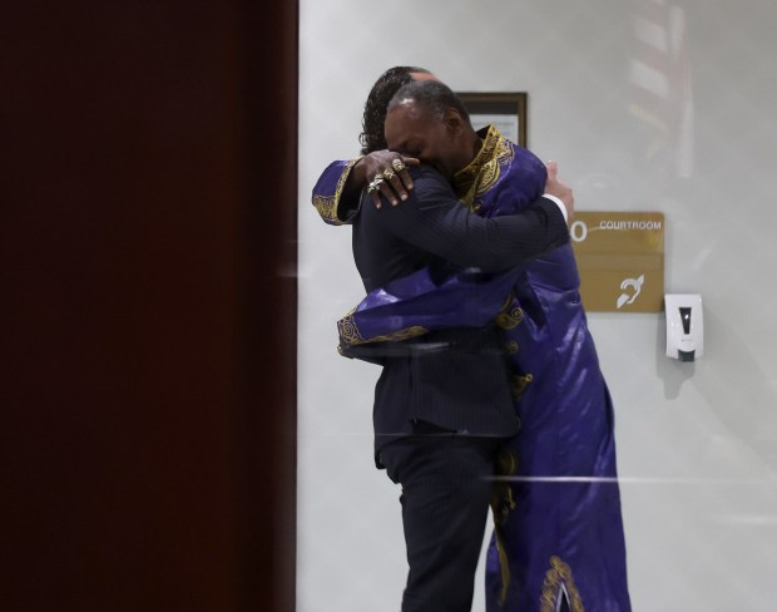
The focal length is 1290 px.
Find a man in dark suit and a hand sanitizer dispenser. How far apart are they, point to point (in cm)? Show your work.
Man in dark suit: pixel (444, 373), depth ≈ 374.2 cm
Hand sanitizer dispenser: pixel (684, 326), depth ≈ 379.2 cm
Gap in the image plane ≈ 72.4 cm
Depth gap = 379.2 - 374.2 = 5.0 cm
Total distance = sqrt(gap in the image plane^2 + depth gap^2) = sqrt(72.4^2 + 5.0^2) = 72.6 cm
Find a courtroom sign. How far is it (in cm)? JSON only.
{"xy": [619, 260], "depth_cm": 384.3}
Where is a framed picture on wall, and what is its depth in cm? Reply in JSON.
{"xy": [499, 113], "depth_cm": 380.8}
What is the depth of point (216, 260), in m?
3.618
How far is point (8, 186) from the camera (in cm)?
351.1
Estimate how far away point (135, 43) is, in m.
3.539
